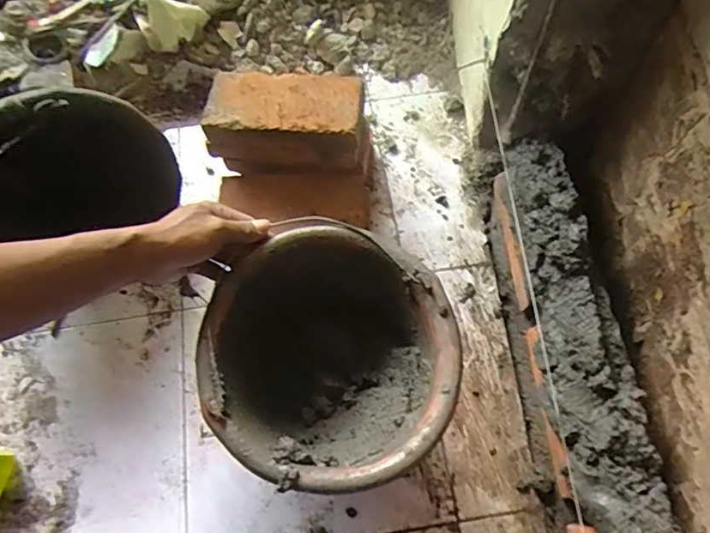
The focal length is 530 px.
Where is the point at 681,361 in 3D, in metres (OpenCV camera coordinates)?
(0.323, 0.094, 0.525)

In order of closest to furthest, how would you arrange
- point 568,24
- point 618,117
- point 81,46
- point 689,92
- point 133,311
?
point 689,92
point 568,24
point 618,117
point 133,311
point 81,46

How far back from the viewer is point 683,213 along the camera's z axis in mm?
509

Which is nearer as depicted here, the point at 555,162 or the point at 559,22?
the point at 559,22

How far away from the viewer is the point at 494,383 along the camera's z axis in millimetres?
655

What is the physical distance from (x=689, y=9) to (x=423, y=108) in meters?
0.40

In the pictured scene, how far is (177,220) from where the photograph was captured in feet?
1.64

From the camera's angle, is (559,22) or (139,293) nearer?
(559,22)

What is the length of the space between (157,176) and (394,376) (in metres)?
0.43

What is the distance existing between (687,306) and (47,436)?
0.72 m

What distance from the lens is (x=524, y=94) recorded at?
63.7 centimetres

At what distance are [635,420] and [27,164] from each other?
30.04 inches

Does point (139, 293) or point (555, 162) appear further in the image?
point (139, 293)

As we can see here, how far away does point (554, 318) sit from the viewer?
597 millimetres

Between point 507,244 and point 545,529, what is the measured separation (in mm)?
337

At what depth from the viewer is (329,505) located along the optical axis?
606 mm

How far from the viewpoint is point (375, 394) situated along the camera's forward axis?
58.3cm

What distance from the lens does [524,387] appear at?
0.66 meters

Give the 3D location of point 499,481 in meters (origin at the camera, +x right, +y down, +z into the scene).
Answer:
(0.166, 0.247, 0.611)

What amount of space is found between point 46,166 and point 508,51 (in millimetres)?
594

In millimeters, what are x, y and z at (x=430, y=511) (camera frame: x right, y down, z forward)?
(85, 275, 602)

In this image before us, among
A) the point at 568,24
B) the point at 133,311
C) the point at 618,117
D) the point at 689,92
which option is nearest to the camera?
the point at 689,92

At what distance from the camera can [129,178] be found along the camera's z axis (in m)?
0.73
